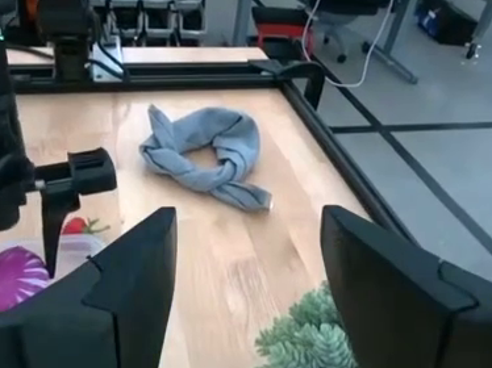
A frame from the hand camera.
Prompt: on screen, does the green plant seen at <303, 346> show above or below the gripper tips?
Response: below

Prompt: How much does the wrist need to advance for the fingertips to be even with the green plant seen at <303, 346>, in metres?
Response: 0.101 m

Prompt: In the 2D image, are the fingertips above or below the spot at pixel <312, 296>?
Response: above

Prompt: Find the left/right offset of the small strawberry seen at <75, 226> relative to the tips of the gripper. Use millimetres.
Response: left by 153 mm

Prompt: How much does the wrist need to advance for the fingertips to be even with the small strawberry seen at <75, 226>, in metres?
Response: 0.303 m

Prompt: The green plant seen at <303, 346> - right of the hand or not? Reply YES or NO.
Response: YES

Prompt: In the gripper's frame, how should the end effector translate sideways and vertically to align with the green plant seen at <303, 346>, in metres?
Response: right by 0.046 m / down by 0.142 m

